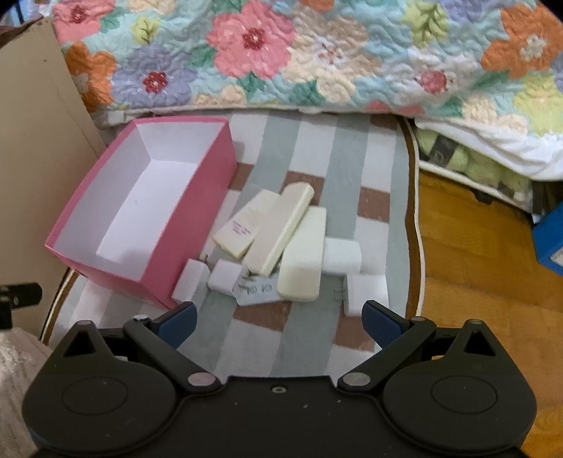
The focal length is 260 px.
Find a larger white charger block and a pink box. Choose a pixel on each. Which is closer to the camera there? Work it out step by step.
Larger white charger block: pixel (278, 226), depth ≈ 34.1 cm
Pink box: pixel (141, 214), depth ≈ 41.0 cm
Depths: 34.1 < 41.0
Closer: larger white charger block
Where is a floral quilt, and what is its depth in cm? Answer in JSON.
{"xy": [212, 62], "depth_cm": 37.1}
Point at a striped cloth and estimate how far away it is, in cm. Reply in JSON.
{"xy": [356, 162], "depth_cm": 44.0}
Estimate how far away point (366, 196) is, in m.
0.416
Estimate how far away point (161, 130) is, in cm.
40.0
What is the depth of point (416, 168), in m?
0.420
